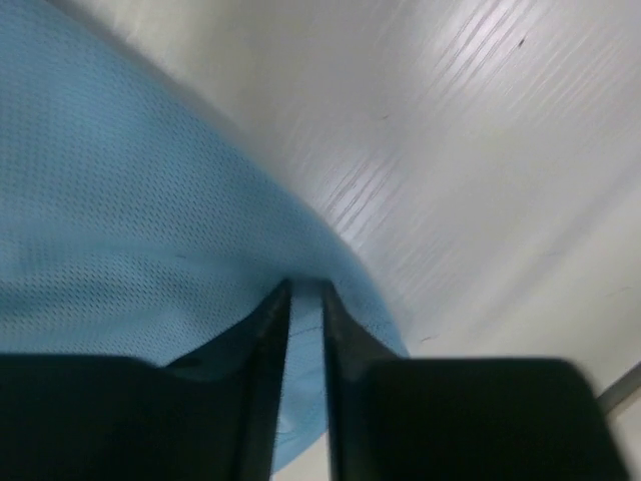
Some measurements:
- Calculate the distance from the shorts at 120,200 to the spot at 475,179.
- Approx. 11.9 centimeters
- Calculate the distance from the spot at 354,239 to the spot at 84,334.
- Approx. 10.1 centimeters
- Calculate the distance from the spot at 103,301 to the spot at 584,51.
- Approx. 17.7 centimeters
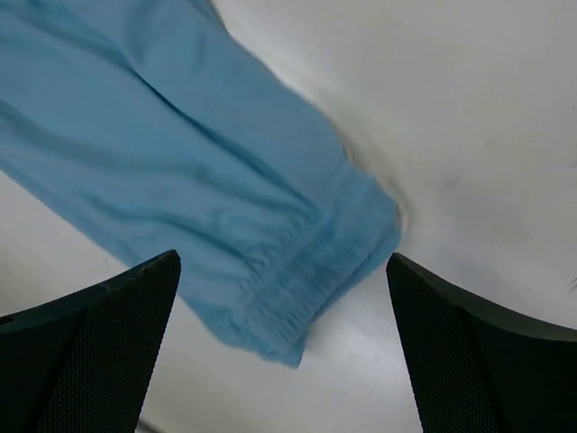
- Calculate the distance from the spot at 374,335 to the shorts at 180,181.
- Approx. 20.8 centimeters
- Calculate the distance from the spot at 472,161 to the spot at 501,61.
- Approx. 7.4 centimeters
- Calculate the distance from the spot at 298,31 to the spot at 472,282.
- Approx. 24.0 centimeters
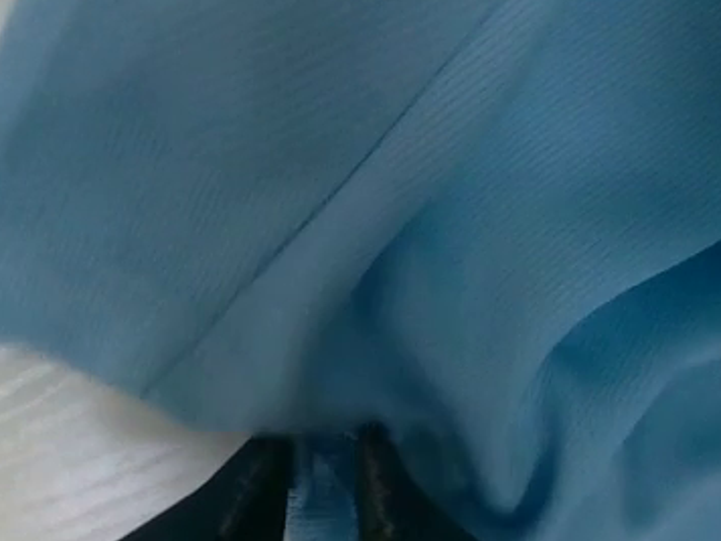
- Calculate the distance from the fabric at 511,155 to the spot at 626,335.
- Approx. 4.5 centimeters
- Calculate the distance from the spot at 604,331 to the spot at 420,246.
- Approx. 4.2 centimeters
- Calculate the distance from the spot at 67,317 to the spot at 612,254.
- Approx. 9.2 centimeters
